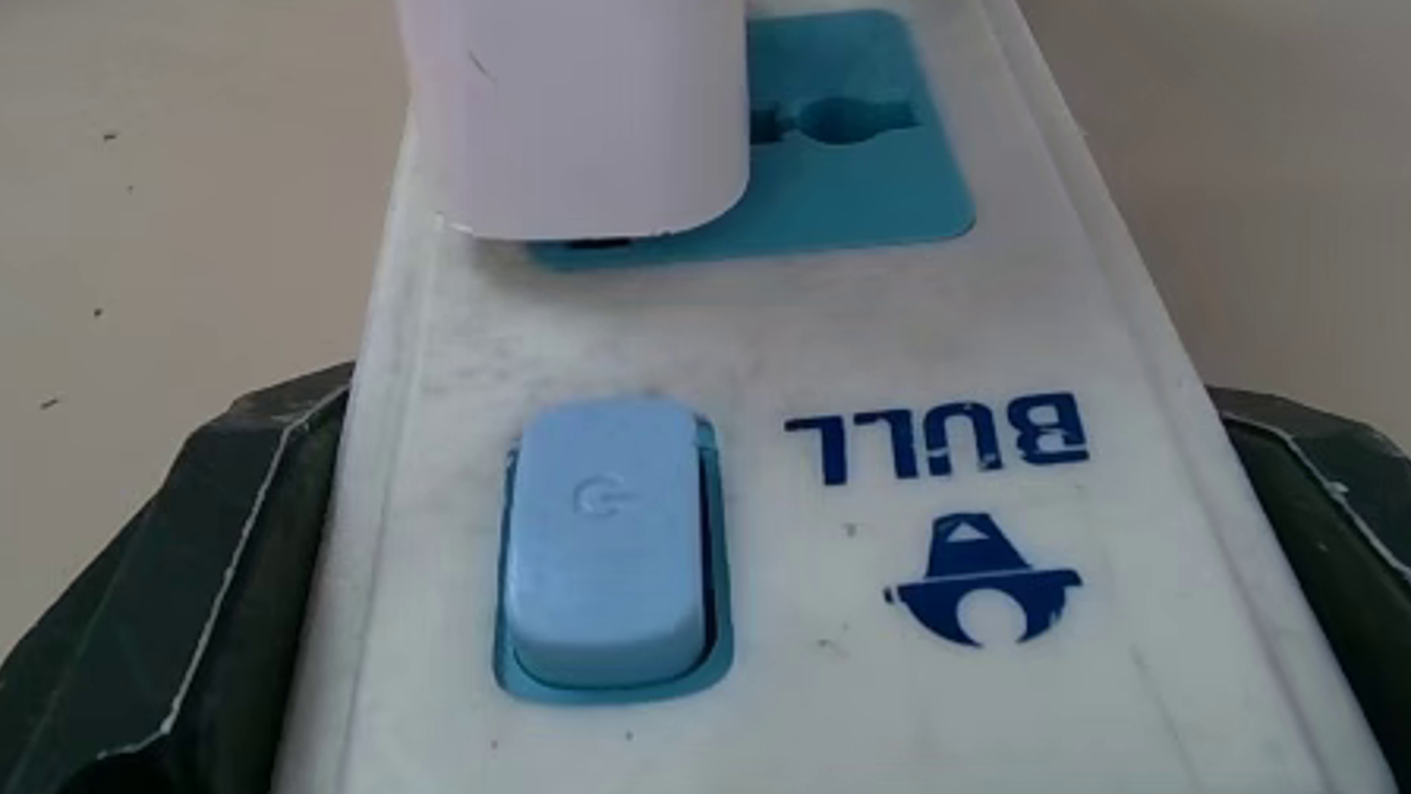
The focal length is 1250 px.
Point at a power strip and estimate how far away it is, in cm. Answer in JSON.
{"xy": [949, 420], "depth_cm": 7.8}
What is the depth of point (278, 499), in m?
0.073
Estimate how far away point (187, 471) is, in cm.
7.5
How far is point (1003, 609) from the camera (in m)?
0.068
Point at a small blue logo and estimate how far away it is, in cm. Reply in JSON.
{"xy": [971, 556], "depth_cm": 7.0}
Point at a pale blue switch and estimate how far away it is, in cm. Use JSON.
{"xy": [606, 584], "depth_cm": 6.8}
